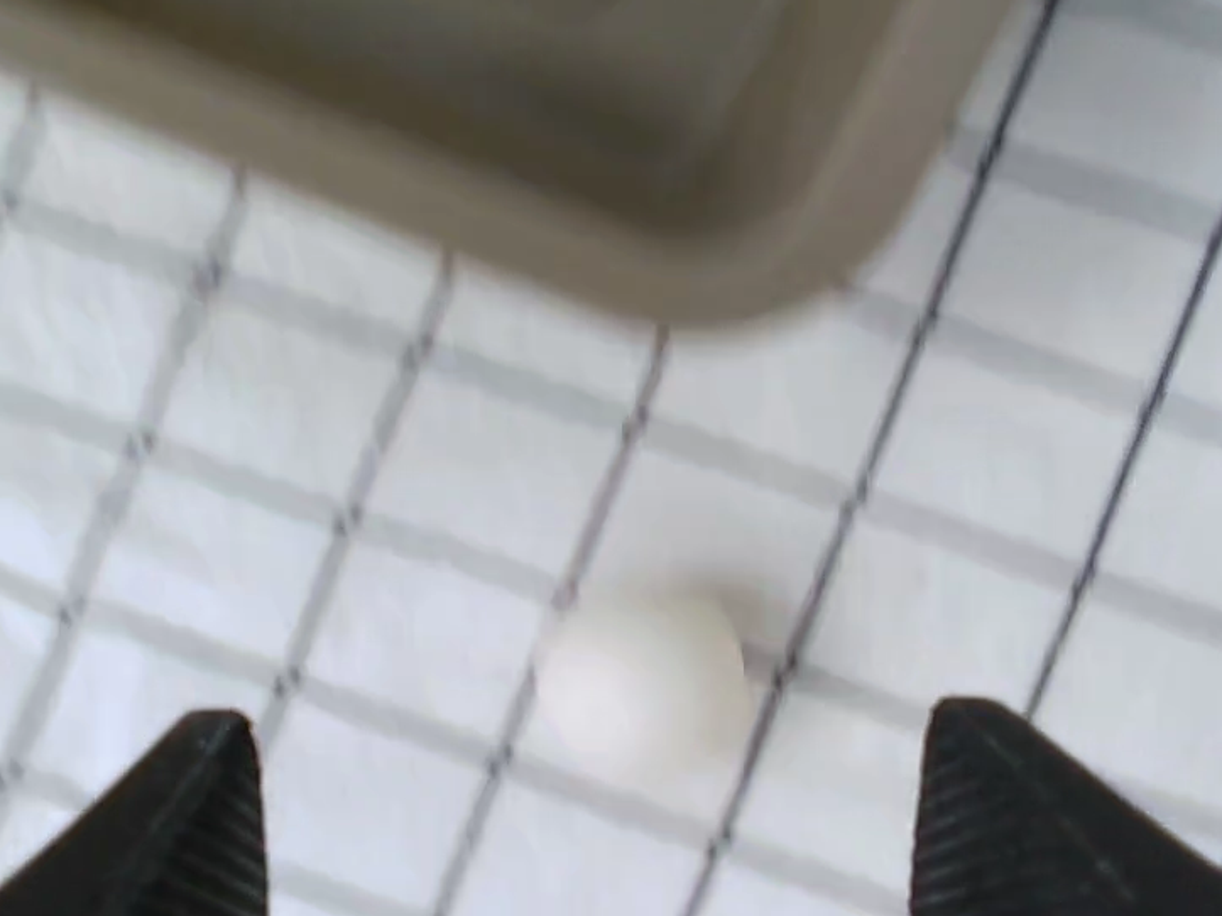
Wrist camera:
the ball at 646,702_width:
4 cm.
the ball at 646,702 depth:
31 cm.
